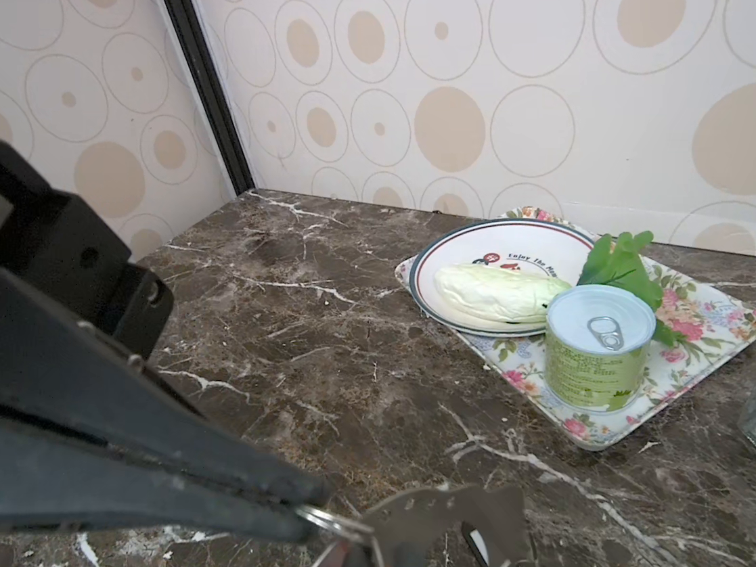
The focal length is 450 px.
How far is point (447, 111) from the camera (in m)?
0.601
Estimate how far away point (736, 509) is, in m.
0.287
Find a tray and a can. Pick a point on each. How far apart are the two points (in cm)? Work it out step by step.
Tray: at (717, 321), depth: about 40.2 cm
Can: at (599, 321), depth: about 34.0 cm
Gap across the image: about 13.4 cm
Depth gap = 40.2 - 34.0 = 6.2 cm
Straight-line distance = sqrt(gap across the image^2 + depth gap^2) = sqrt(13.4^2 + 6.2^2) = 14.8 cm
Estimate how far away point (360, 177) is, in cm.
74.1
